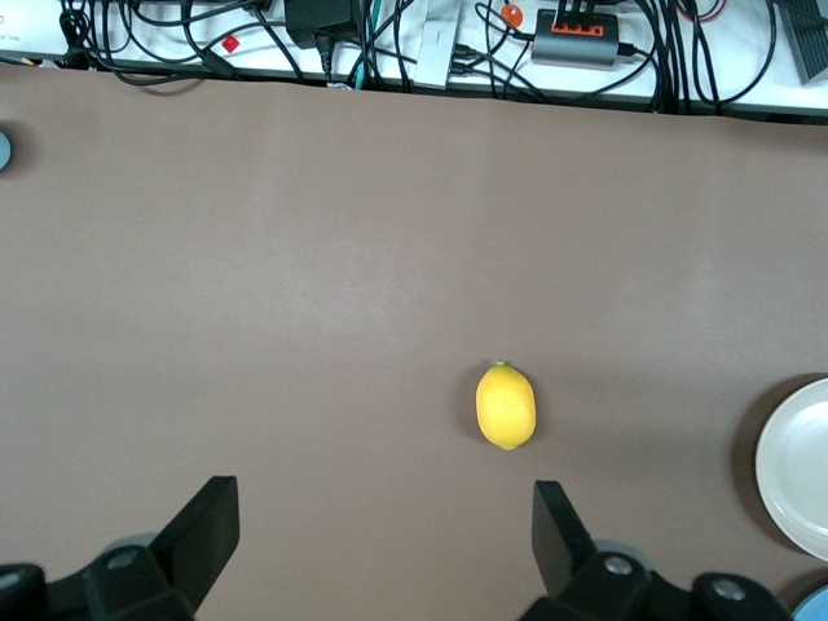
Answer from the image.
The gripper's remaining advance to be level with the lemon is 13.8 inches.
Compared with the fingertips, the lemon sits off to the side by 3.9 inches to the right.
